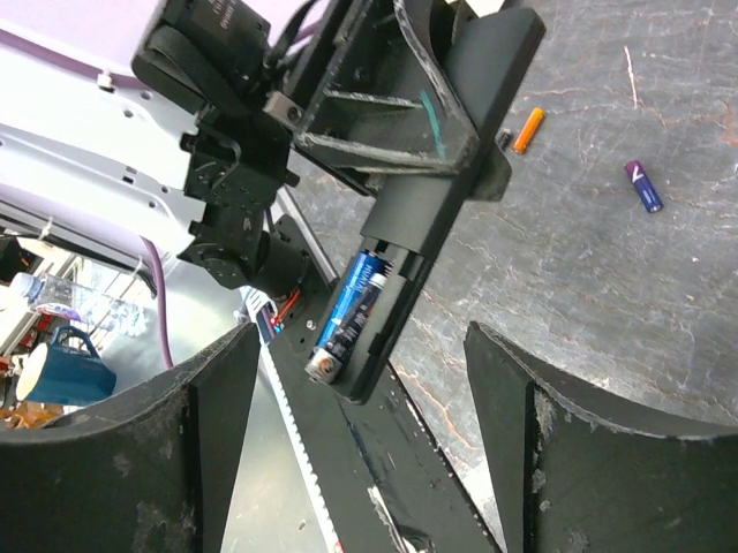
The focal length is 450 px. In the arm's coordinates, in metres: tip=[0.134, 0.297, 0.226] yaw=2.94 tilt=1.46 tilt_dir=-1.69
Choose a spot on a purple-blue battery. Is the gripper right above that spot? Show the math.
Purple-blue battery: pixel (649, 196)
Spot straight below the gripper: (368, 336)
Offset right in the image ~ 0.100 m
Offset up in the image ~ 0.145 m
Image right, in the arm's axes = (cos(yaw), sin(yaw)) = (cos(2.94), sin(2.94)) = (-0.980, 0.200)
Image up, in the arm's axes = (-sin(yaw), cos(yaw)) = (-0.200, -0.980)
Move = offset right * image right + offset up * image up = 0.100 * (-0.980, 0.200) + 0.145 * (-0.200, -0.980) = (-0.127, -0.122) m
New position = tip + move = (0.134, 0.297) + (-0.127, -0.122) = (0.007, 0.175) m
Length of the move = sqrt((-0.127)**2 + (-0.122)**2) = 0.176 m
Lined up (within 0.02 m)? 0.176 >= 0.02, so no
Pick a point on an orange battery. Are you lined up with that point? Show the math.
Orange battery: pixel (526, 135)
Spot straight below the gripper: (368, 336)
Offset right in the image ~ 0.033 m
Offset up in the image ~ 0.252 m
Image right, in the arm's axes = (cos(yaw), sin(yaw)) = (cos(2.94), sin(2.94)) = (-0.980, 0.200)
Image up, in the arm's axes = (-sin(yaw), cos(yaw)) = (-0.200, -0.980)
Move = offset right * image right + offset up * image up = 0.033 * (-0.980, 0.200) + 0.252 * (-0.200, -0.980) = (-0.083, -0.240) m
New position = tip + move = (0.134, 0.297) + (-0.083, -0.240) = (0.051, 0.057) m
Length of the move = sqrt((-0.083)**2 + (-0.240)**2) = 0.254 m
Lined up (within 0.02 m)? 0.254 >= 0.02, so no
